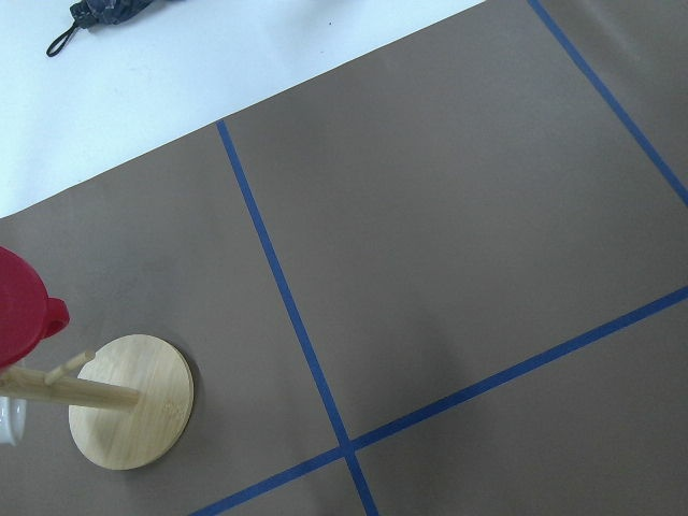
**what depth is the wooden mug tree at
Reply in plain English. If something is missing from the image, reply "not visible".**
About 48.1 centimetres from the camera.

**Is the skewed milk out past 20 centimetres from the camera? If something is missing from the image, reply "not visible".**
not visible

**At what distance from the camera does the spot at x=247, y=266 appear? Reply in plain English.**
53.5 centimetres.

